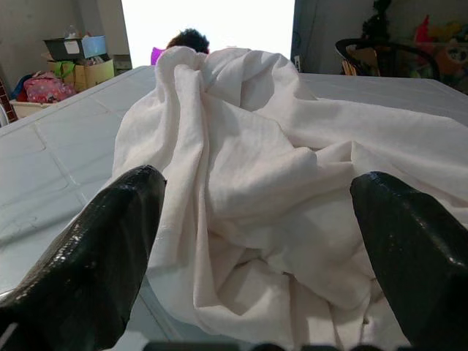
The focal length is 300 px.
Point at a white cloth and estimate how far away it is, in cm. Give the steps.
Location: (259, 259)
Opposite edges: (232, 337), (322, 100)
Apparent size = sqrt((322 - 232)**2 + (337 - 100)**2) = 254 px
Physical size ~ 14.3 cm
Distance = focal length * physical size / apparent size = 300 * 14.3 / 254 = 16.9 cm
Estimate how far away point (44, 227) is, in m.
0.239
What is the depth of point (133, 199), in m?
0.077
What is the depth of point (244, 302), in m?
0.147
